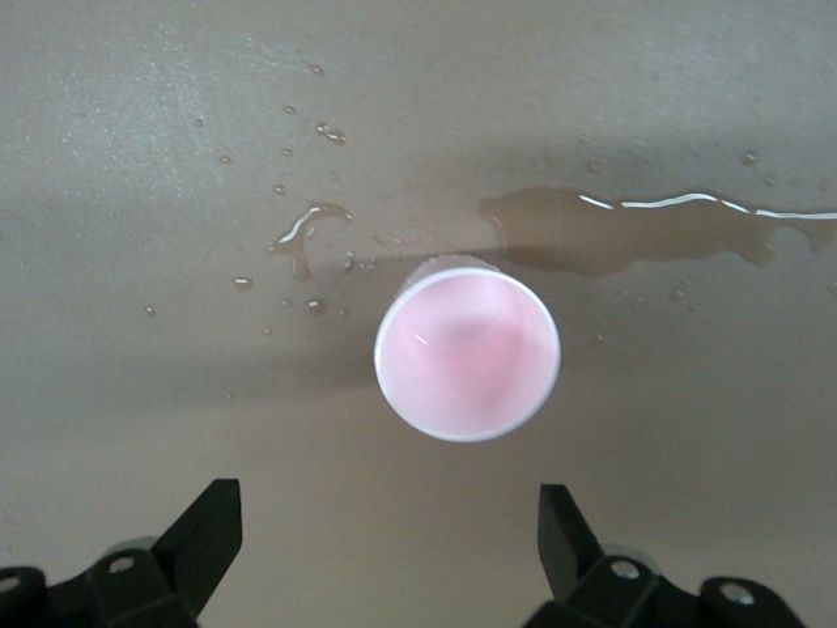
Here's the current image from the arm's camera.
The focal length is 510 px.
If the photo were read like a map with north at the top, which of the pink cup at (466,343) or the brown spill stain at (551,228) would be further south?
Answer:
The pink cup.
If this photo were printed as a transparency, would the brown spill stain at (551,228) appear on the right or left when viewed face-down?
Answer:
Left.
